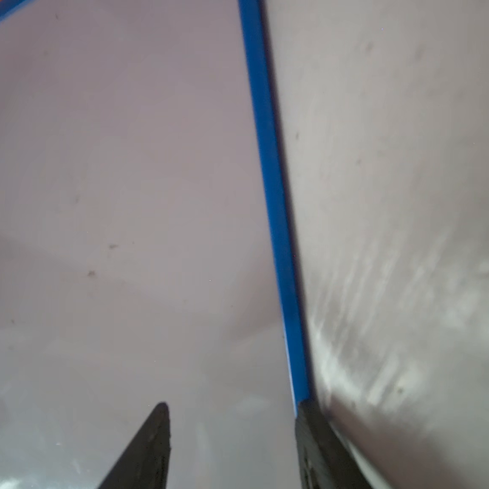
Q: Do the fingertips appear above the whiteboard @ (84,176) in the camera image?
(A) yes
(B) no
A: (B)
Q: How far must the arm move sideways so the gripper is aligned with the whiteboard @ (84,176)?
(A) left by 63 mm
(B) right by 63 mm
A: (A)
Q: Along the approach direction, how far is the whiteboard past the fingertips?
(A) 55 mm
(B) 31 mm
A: (A)
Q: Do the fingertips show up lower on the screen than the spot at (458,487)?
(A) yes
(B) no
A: (B)
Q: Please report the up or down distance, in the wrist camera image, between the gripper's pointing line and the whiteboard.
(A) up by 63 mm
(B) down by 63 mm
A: (A)
